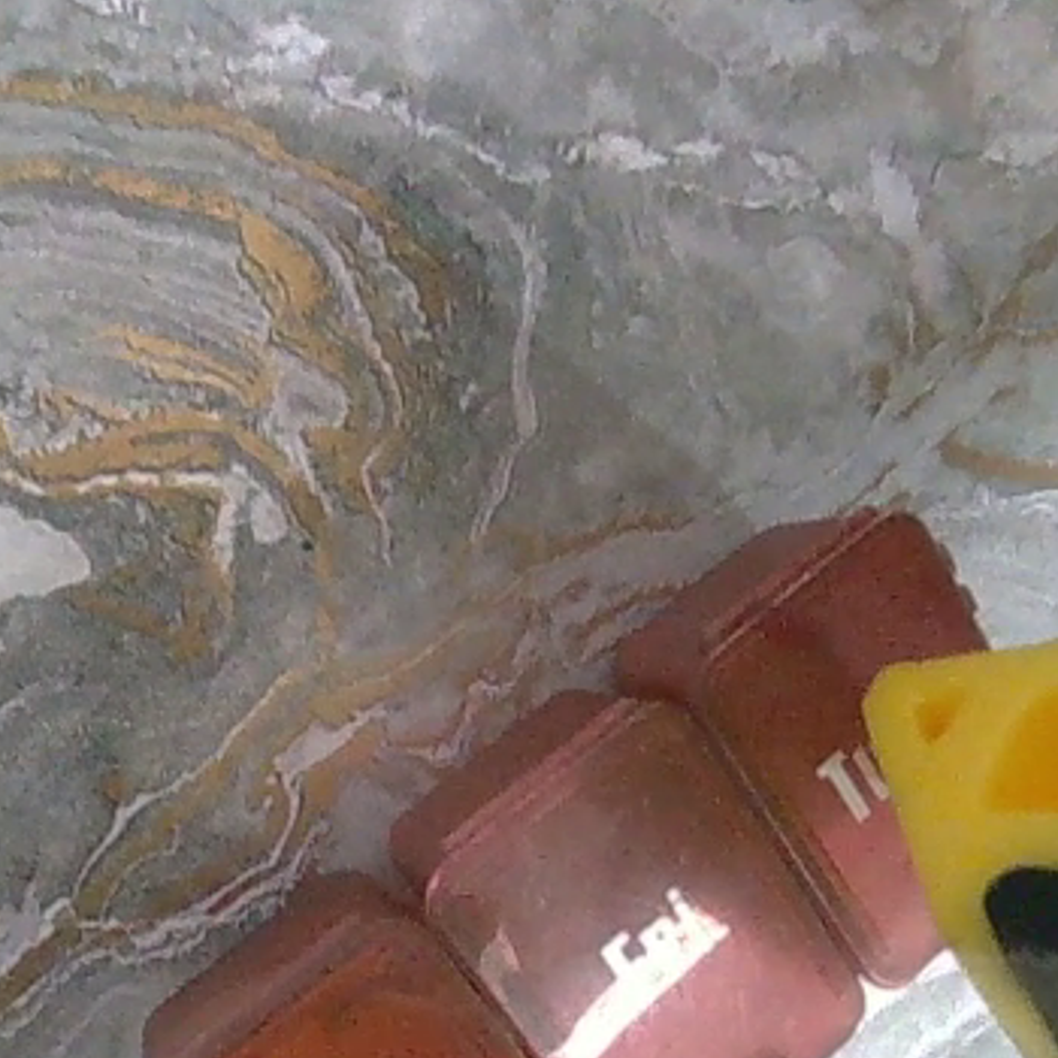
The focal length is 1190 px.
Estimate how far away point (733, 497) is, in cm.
12.5
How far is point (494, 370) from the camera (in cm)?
11.6
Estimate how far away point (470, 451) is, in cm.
11.6
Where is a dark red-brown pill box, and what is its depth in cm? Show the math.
Pixel: (603, 872)
Endpoints: (515, 1025), (763, 827)
Span in the image = √((763 - 515)² + (1025 - 827)²) = 317 px
Actual span ≈ 2.7 cm
Distance from the camera = focal length · actual span / span in the image = 1190 · 2.7 / 317 = 10.1 cm
